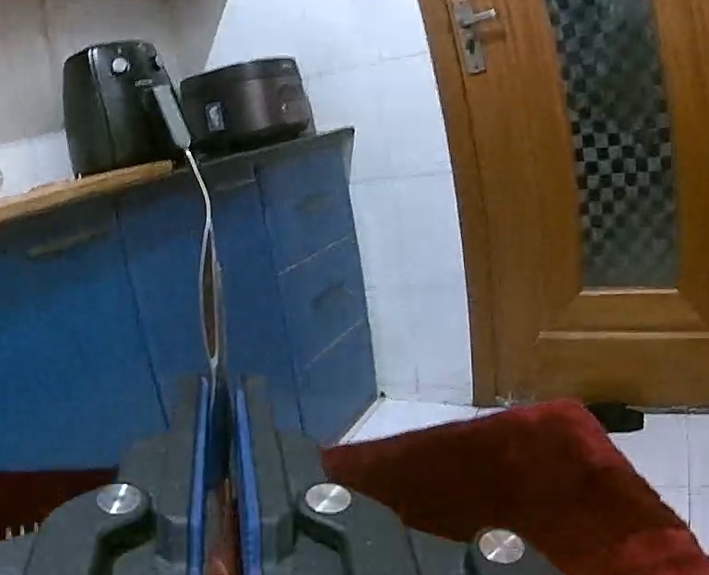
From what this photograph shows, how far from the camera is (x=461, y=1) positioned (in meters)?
1.210

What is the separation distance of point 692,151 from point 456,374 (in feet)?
2.833

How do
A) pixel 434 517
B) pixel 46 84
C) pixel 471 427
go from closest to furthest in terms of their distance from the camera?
pixel 434 517, pixel 471 427, pixel 46 84

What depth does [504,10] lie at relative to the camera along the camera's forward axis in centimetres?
118.1

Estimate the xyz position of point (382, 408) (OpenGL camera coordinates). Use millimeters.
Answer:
(90, -357, -1659)

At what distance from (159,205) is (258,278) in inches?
12.14

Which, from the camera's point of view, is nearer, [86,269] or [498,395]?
[86,269]

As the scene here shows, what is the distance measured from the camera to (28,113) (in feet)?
3.751

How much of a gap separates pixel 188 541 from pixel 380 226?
1.463 m

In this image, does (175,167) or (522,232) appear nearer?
(175,167)

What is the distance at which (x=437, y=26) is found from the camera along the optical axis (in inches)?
49.43

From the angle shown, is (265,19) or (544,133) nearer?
(544,133)

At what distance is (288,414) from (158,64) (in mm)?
834

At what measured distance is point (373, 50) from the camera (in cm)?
135.2

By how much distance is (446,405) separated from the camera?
1608 millimetres

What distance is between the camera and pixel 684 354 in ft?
4.034

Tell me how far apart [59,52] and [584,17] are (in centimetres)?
129.3

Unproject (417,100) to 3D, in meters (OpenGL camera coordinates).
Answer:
(0.170, 0.456, -1.357)

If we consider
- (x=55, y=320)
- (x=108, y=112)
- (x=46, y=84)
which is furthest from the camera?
(x=46, y=84)

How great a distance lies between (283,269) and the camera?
123.8 centimetres

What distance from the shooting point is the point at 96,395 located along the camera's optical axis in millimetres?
797

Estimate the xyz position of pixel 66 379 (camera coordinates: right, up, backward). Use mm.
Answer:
(-415, -142, -747)

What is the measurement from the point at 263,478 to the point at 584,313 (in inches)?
54.74
